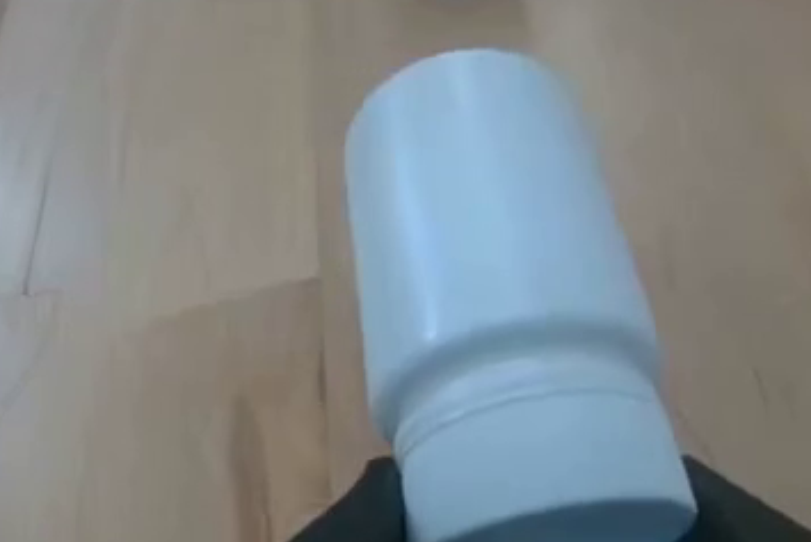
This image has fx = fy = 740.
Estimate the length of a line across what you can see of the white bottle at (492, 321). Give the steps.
Real size ~ 3.6 cm
Endpoints: (364, 352), (642, 287)
Size in the image = sqrt((642 - 364)**2 + (352 - 287)**2) = 285 px
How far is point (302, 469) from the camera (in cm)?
12.6
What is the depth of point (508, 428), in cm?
8.0
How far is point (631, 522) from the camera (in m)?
0.08
